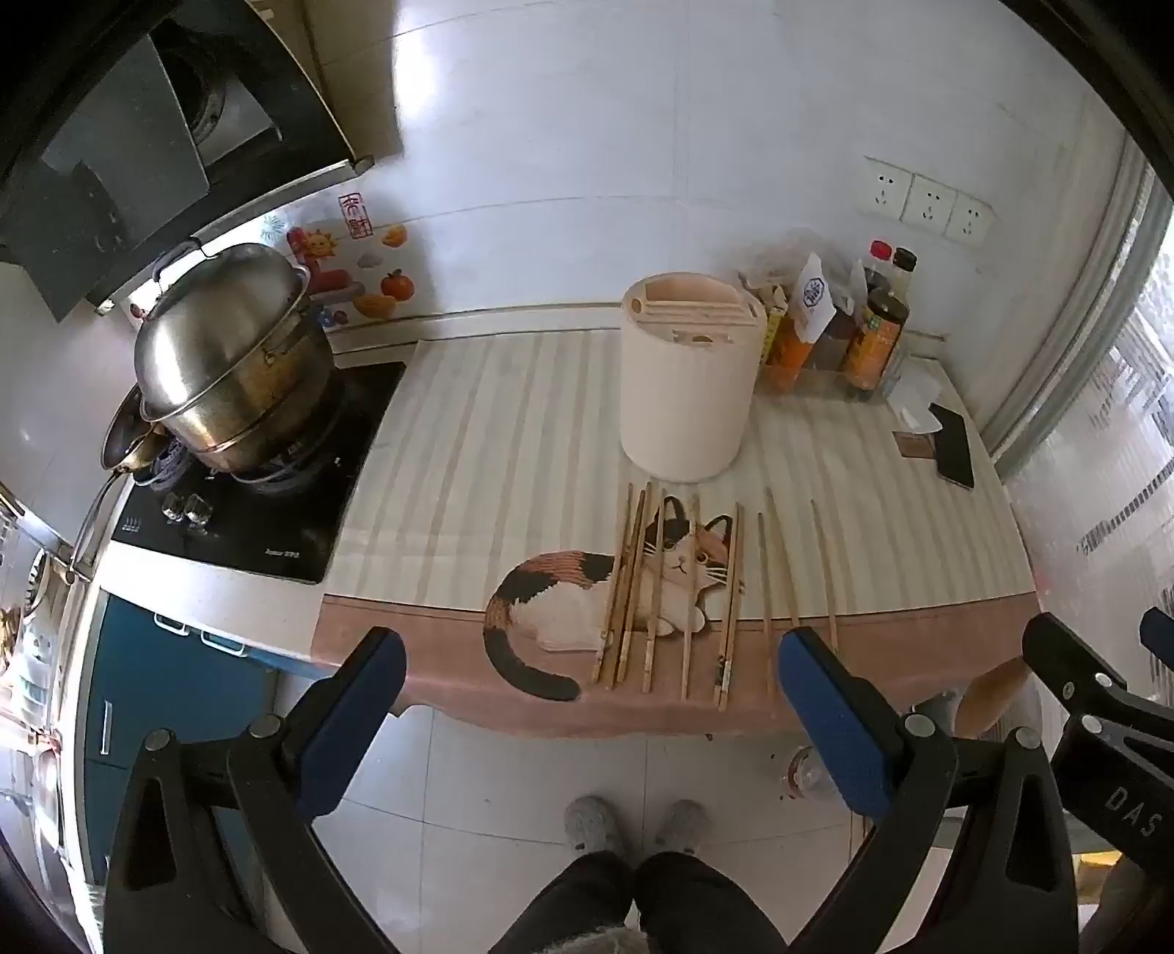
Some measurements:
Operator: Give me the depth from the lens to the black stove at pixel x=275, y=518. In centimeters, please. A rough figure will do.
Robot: 54 centimeters
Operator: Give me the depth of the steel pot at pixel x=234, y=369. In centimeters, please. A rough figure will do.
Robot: 37 centimeters
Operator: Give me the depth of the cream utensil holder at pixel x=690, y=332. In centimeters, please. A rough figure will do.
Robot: 38 centimeters
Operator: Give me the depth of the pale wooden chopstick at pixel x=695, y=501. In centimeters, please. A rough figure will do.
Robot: 52 centimeters
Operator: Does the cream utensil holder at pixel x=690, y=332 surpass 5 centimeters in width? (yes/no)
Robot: yes
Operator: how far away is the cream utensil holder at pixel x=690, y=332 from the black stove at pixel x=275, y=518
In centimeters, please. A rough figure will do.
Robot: 60 centimeters
